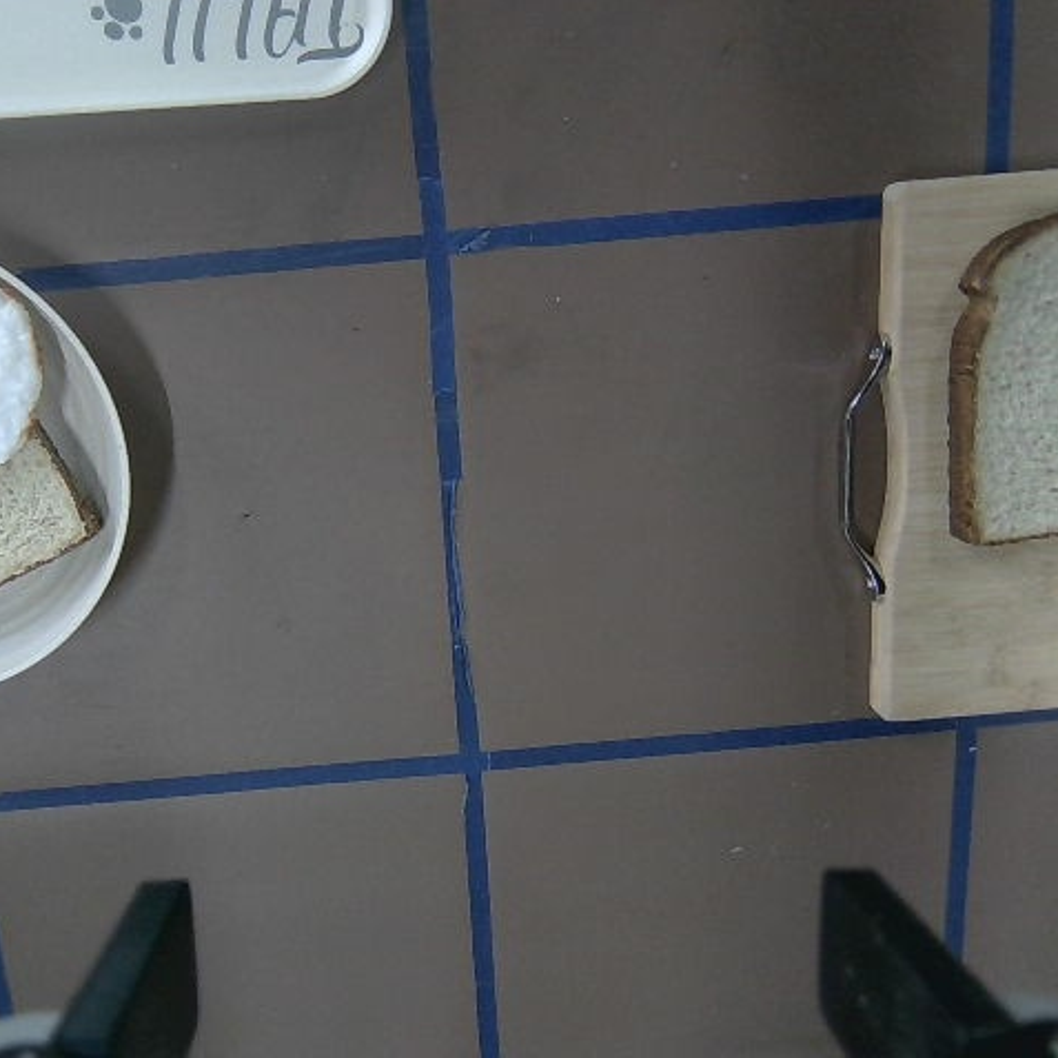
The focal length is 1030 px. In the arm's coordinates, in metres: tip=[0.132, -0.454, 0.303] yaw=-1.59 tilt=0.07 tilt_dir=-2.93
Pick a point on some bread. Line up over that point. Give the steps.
Bread: at (1036, 380)
Spot straight below the gripper: (440, 532)
Error right in the image ≈ 0.247 m
Error up in the image ≈ 0.064 m
Image right, in the arm's axes = (cos(yaw), sin(yaw)) = (cos(-1.59), sin(-1.59)) = (-0.019, -1.000)
Image up, in the arm's axes = (-sin(yaw), cos(yaw)) = (1.000, -0.019)
Move = error right * image right + error up * image up = 0.247 * (-0.019, -1.000) + 0.064 * (1.000, -0.019) = (0.059, -0.248) m
Target = tip + move = (0.132, -0.454) + (0.059, -0.248) = (0.191, -0.702) m
Length of the move = sqrt(0.059^2 + (-0.248)^2) = 0.255 m
Lined up before moving (within 0.02 m)? 0.255 >= 0.02, so no
